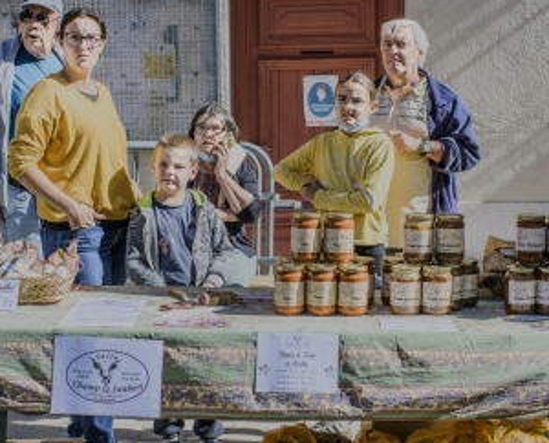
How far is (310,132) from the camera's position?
8249mm

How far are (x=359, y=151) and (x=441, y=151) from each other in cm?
51

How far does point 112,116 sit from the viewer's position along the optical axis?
5.17 metres

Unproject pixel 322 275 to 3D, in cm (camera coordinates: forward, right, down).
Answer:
(392, 17, 19)

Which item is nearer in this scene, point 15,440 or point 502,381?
point 502,381

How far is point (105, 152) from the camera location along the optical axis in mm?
5043

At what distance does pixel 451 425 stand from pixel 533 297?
0.54 meters

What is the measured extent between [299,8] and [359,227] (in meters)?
3.67

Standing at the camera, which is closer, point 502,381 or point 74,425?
point 502,381

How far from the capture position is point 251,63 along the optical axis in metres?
8.23

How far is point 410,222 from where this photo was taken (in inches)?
160

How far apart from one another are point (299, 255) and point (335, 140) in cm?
99

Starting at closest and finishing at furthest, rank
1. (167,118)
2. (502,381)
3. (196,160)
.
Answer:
(502,381) → (196,160) → (167,118)

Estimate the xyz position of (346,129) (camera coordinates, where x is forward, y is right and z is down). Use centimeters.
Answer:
(484, 31, -40)

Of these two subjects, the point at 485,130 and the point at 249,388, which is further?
the point at 485,130

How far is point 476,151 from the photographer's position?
5.30m

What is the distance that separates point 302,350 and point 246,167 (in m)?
2.07

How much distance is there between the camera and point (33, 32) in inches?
215

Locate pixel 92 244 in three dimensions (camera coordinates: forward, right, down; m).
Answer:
(4.96, -0.81, 0.10)

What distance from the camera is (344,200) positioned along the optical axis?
480 cm

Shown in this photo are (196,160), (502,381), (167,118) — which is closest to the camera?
(502,381)

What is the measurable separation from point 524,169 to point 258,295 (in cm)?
437

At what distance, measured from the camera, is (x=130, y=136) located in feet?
26.4
